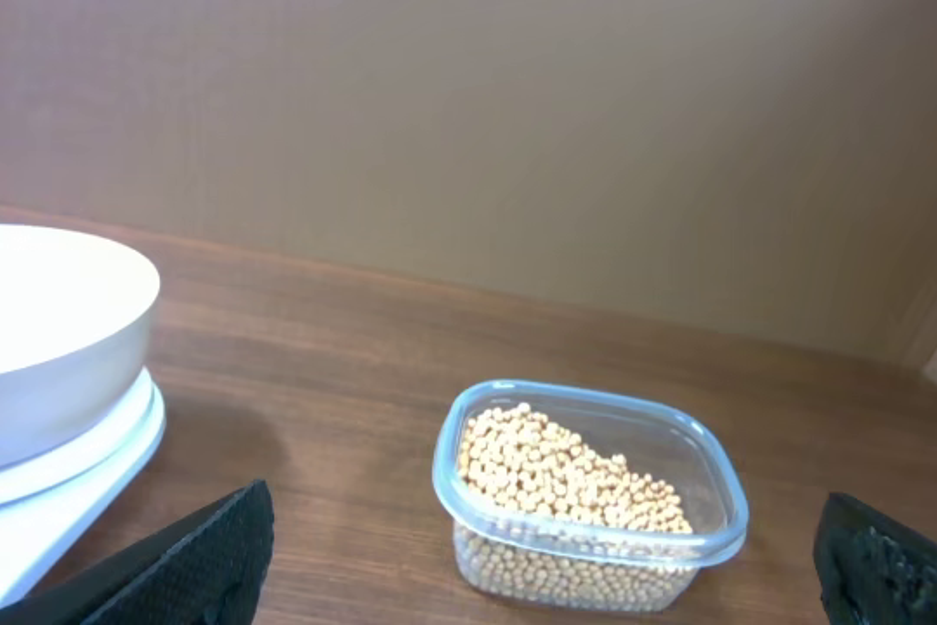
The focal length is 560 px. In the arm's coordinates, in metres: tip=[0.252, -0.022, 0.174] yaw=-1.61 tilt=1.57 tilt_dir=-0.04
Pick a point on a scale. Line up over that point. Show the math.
Scale: at (59, 486)
Going straight down, the gripper lands: below the picture
Error right in the picture ≈ -0.204 m
Error up in the picture ≈ 0.133 m
Picture right, in the arm's axes = (cos(yaw), sin(yaw)) = (cos(-1.61), sin(-1.61)) = (-0.039, -0.999)
Picture up, in the arm's axes = (-sin(yaw), cos(yaw)) = (0.999, -0.039)
Move = error right × picture right + error up × picture up = -0.204 × (-0.039, -0.999) + 0.133 × (0.999, -0.039) = (0.141, 0.199) m
New position = tip + move = (0.252, -0.022) + (0.141, 0.199) = (0.393, 0.177) m
Distance to move = √(0.141² + 0.199²) = 0.244 m
Lined up before the move (within 0.02 m)? 0.244 ≥ 0.02, so no
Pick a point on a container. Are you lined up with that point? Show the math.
Container: at (545, 561)
Going straight down, the gripper lands: below the picture
Error right in the picture ≈ 0.028 m
Error up in the picture ≈ 0.118 m
Picture right, in the arm's axes = (cos(yaw), sin(yaw)) = (cos(-1.61), sin(-1.61)) = (-0.039, -0.999)
Picture up, in the arm's axes = (-sin(yaw), cos(yaw)) = (0.999, -0.039)
Move = error right × picture right + error up × picture up = 0.028 × (-0.039, -0.999) + 0.118 × (0.999, -0.039) = (0.117, -0.033) m
New position = tip + move = (0.252, -0.022) + (0.117, -0.033) = (0.369, -0.055) m
Distance to move = √(0.117² + (-0.033)²) = 0.122 m
Lined up (within 0.02 m)? 0.122 ≥ 0.02, so no
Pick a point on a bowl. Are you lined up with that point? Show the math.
Bowl: at (75, 278)
Going straight down, the gripper lands: below the picture
Error right in the picture ≈ -0.265 m
Error up in the picture ≈ 0.236 m
Picture right, in the arm's axes = (cos(yaw), sin(yaw)) = (cos(-1.61), sin(-1.61)) = (-0.039, -0.999)
Picture up, in the arm's axes = (-sin(yaw), cos(yaw)) = (0.999, -0.039)
Move = error right × picture right + error up × picture up = -0.265 × (-0.039, -0.999) + 0.236 × (0.999, -0.039) = (0.246, 0.256) m
New position = tip + move = (0.252, -0.022) + (0.246, 0.256) = (0.498, 0.234) m
Distance to move = √(0.246² + 0.256²) = 0.355 m
Lined up (within 0.02 m)? 0.355 ≥ 0.02, so no
